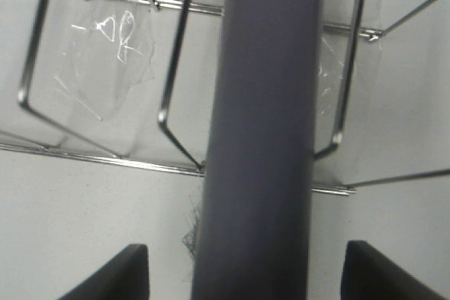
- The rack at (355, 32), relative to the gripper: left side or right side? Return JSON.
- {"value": "right"}
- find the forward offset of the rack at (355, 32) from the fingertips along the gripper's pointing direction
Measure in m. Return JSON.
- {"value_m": 0.103}
